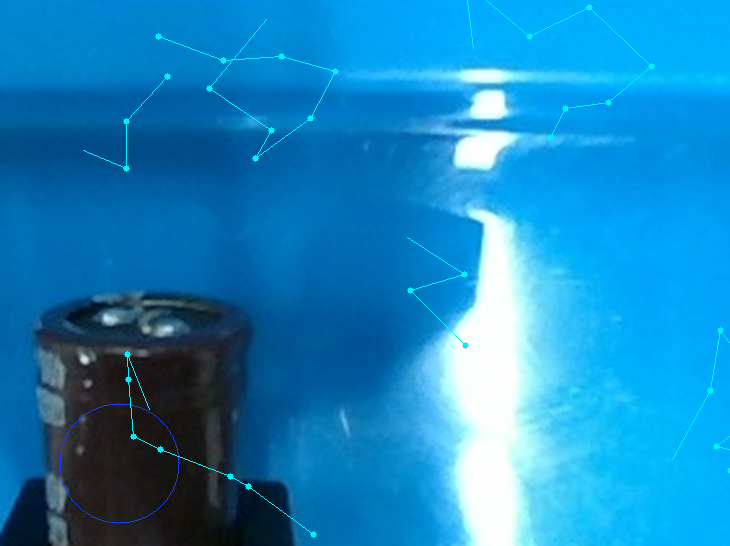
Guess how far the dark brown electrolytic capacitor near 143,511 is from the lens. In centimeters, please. 13.1 cm
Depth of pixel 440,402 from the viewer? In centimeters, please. 16.7 cm
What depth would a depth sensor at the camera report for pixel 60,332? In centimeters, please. 13.1 cm
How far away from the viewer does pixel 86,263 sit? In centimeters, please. 15.4 cm
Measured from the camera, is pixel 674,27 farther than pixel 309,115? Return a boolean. false
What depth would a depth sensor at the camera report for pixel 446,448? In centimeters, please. 17.0 cm
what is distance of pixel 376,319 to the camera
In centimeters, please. 16.2 cm
